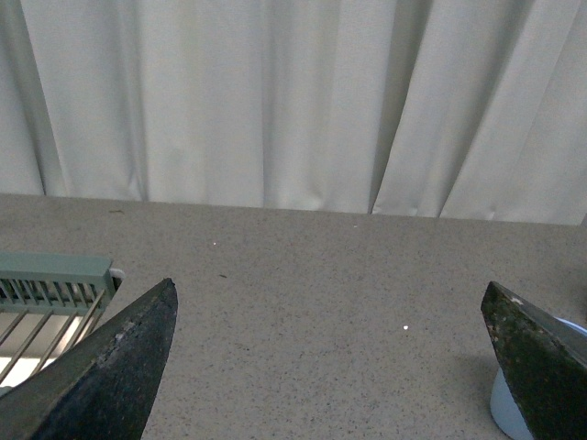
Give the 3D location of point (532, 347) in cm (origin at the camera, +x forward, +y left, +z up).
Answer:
(8.1, -5.3, -2.7)

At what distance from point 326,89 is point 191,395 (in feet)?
1.49

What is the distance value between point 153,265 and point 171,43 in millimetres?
323

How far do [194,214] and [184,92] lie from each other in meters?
0.20

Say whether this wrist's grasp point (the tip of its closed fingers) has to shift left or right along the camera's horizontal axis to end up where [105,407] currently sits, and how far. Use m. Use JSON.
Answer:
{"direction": "left", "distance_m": 0.046}

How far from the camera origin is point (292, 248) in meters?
0.57

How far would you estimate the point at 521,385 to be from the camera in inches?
3.32

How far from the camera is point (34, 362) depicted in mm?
432

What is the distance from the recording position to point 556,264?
578 millimetres

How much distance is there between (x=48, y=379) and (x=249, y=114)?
554 mm

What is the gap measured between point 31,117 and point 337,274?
0.56 metres

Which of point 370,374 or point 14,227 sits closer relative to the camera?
point 370,374

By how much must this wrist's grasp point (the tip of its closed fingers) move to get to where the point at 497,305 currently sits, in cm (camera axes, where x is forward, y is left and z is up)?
(-0.9, -4.2, -0.2)

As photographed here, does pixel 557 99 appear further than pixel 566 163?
No

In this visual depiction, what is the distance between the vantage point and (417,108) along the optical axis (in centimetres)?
56.2

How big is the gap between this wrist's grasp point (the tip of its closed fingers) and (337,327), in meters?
0.36

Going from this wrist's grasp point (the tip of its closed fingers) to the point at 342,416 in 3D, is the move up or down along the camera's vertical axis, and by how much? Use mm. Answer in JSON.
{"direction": "down", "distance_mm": 168}

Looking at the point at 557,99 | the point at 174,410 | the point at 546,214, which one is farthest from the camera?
the point at 546,214

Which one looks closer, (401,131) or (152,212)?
(401,131)

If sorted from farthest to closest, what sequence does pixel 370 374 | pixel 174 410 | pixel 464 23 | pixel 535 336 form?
pixel 464 23 > pixel 370 374 > pixel 174 410 > pixel 535 336

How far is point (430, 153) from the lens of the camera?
60.8cm

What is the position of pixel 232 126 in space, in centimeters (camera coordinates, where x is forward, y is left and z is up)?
(58.9, 9.7, 16.0)

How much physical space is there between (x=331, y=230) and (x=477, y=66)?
1.096 feet

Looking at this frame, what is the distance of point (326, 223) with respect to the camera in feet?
2.10

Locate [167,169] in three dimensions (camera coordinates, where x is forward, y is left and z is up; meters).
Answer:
(0.639, 0.220, 0.099)

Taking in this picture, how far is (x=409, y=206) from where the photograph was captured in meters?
0.67

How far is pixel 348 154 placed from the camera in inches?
24.05
